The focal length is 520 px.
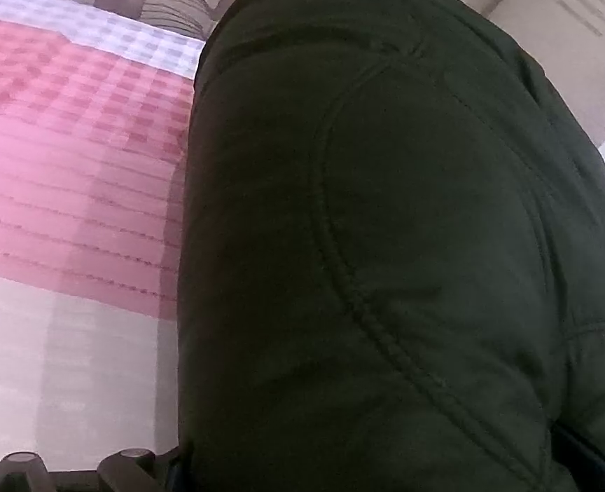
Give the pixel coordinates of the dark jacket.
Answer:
(390, 270)

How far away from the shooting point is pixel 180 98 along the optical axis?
1.324ft

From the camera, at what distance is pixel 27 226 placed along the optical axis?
0.746 feet

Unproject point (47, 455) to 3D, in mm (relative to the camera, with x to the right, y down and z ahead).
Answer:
(-90, 66, 153)

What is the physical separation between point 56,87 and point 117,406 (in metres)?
0.250

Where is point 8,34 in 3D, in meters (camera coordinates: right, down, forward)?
(-0.248, -0.178, 0.359)

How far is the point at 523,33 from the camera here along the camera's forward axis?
51.5 centimetres

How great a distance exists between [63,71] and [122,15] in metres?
0.234

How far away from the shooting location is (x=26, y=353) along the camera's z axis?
0.587 ft

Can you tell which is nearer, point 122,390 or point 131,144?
point 122,390

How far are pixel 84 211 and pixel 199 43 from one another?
329 millimetres

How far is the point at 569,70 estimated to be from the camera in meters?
0.541

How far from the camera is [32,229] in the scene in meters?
0.228

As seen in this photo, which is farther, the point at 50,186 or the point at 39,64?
the point at 39,64

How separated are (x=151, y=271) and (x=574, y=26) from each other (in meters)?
0.522

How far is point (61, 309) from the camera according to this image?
20.3cm

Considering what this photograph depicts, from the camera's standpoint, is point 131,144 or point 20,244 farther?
point 131,144

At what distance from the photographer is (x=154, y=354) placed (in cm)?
20.8
